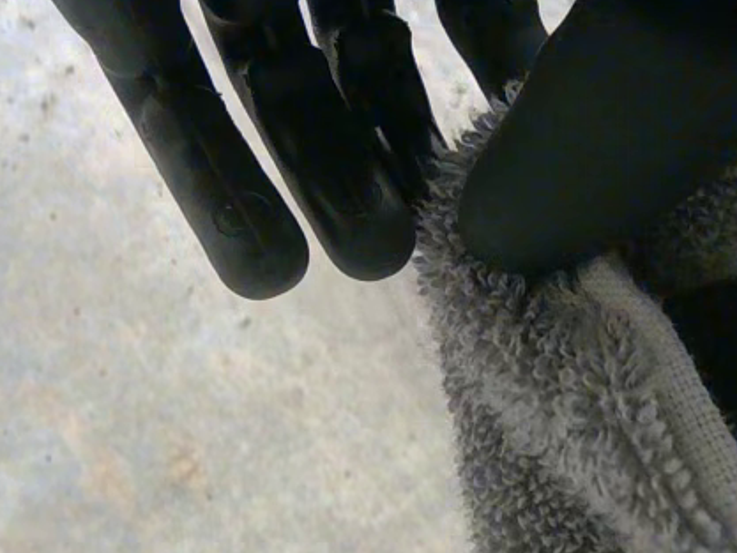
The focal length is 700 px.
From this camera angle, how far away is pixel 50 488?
62.7 centimetres

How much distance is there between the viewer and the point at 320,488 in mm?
643

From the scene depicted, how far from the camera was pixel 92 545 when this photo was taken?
24.40 inches

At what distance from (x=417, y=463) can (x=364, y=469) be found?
0.05 metres

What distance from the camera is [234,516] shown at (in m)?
0.63

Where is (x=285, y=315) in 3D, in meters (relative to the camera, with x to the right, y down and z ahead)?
(-0.077, 0.037, 0.675)

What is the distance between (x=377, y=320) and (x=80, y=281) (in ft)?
0.90

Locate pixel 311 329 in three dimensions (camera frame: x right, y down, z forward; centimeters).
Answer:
(-5.2, 5.1, 67.5)

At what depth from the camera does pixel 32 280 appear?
663mm

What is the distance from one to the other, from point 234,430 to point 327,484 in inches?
3.91

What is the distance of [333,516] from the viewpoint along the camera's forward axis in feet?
2.10

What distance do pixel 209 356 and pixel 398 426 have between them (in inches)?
7.41

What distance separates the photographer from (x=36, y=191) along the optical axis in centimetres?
68.1

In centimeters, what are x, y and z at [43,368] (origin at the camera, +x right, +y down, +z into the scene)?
(-28.6, 8.2, 64.8)

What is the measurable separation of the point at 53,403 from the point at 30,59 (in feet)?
1.09

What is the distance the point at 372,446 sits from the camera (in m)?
0.66

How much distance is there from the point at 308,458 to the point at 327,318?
0.432 feet

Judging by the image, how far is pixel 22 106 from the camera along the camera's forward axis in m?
0.70
